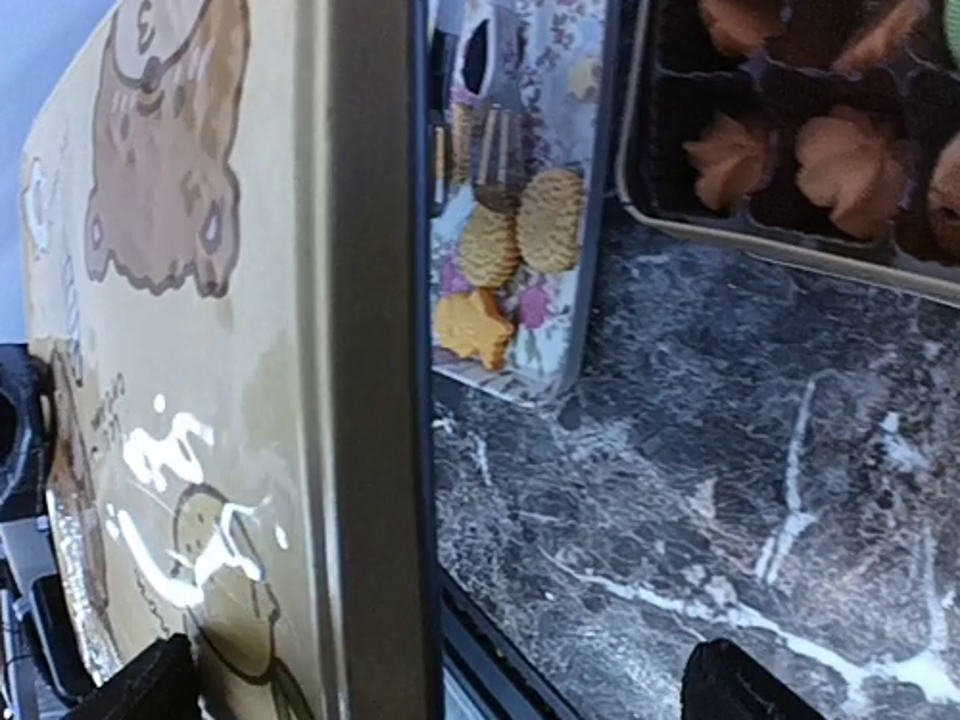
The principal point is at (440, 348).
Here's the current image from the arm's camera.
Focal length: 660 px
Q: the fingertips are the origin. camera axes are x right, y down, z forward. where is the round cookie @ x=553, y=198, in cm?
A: (5.1, -11.9, 19.3)
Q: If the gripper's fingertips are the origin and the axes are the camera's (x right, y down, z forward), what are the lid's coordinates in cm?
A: (-2.6, -6.8, -1.8)
